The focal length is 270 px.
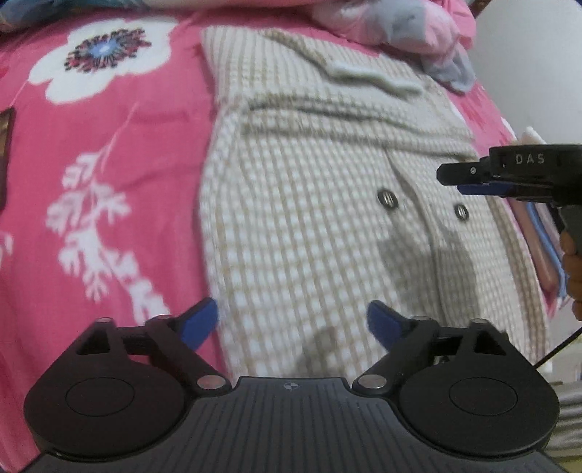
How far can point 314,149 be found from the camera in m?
0.27

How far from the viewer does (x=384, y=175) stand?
293mm

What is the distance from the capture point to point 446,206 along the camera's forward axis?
0.31m

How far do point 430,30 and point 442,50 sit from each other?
0.180ft

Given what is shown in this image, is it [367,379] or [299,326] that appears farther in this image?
[299,326]

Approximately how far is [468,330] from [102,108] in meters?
0.34

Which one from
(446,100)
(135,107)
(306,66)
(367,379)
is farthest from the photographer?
(446,100)

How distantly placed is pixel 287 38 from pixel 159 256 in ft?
1.10

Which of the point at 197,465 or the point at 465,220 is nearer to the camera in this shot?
the point at 197,465

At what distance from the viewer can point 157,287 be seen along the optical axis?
0.587 feet

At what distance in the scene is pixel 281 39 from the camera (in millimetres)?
303

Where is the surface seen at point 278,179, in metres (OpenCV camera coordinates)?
(-0.013, -0.058, 0.240)

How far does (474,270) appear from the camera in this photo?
0.921 feet

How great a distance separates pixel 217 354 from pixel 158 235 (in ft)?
0.33

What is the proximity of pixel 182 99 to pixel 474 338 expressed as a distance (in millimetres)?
315

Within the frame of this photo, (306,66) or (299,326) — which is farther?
(306,66)

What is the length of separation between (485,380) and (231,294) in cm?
15.0

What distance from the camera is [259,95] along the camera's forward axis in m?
0.24

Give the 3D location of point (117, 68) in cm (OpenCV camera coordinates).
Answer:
(-22.1, -22.1, 23.2)

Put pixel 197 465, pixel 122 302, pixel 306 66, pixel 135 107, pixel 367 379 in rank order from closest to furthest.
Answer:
1. pixel 197 465
2. pixel 367 379
3. pixel 122 302
4. pixel 135 107
5. pixel 306 66

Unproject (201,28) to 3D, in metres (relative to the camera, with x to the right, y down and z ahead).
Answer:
(-0.145, -0.340, 0.308)

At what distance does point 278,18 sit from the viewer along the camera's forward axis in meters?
0.37

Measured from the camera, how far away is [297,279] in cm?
21.1
